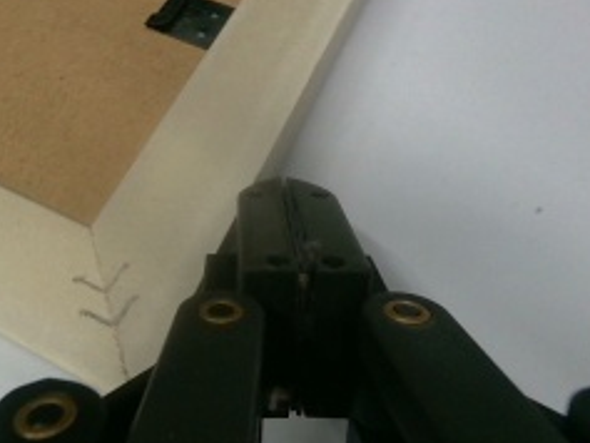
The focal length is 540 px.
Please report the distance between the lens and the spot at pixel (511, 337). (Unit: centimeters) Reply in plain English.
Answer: The spot at pixel (511, 337) lies at roughly 11.4cm from the camera.
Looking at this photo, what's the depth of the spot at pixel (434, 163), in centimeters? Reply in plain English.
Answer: Along the camera's viewing axis, the spot at pixel (434, 163) is 12.9cm out.
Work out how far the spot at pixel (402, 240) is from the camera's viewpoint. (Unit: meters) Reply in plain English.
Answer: The estimated depth of the spot at pixel (402, 240) from the camera is 0.121m.
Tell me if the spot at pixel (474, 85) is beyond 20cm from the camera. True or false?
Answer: false
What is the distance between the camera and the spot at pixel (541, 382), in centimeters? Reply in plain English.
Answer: From the viewpoint of this photo, the spot at pixel (541, 382) is 11.1cm away.
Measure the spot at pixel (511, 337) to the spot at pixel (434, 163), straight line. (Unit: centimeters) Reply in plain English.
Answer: Taking depth into account, the spot at pixel (511, 337) and the spot at pixel (434, 163) are 4.1cm apart.
